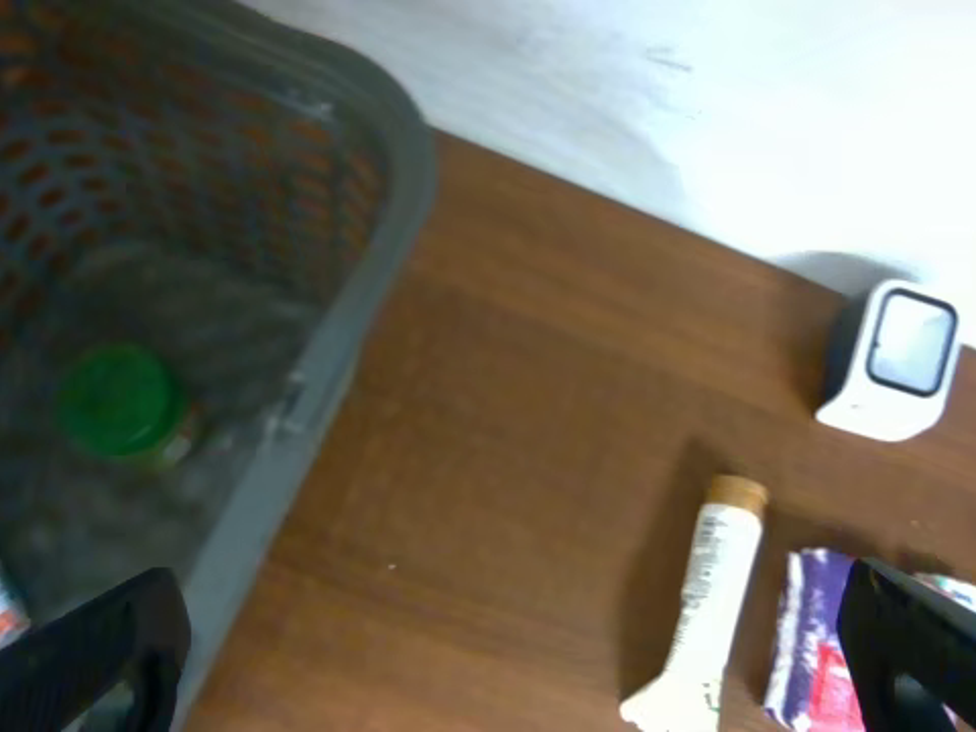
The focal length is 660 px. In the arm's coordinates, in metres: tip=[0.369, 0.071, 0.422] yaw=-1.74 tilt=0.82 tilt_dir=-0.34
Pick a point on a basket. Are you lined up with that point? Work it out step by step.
Basket: at (153, 163)
Spot straight below the gripper: (411, 604)
Error right in the image ≈ -0.186 m
Error up in the image ≈ 0.264 m
Image right, in the arm's axes = (cos(yaw), sin(yaw)) = (cos(-1.74), sin(-1.74)) = (-0.168, -0.986)
Image up, in the arm's axes = (-sin(yaw), cos(yaw)) = (0.986, -0.168)
Move = error right × image right + error up × image up = -0.186 × (-0.168, -0.986) + 0.264 × (0.986, -0.168) = (0.292, 0.139) m
Target = tip + move = (0.369, 0.071) + (0.292, 0.139) = (0.661, 0.210) m
Distance to move = √(0.292² + 0.139²) = 0.323 m
Lined up (within 0.02 m)? 0.323 ≥ 0.02, so no
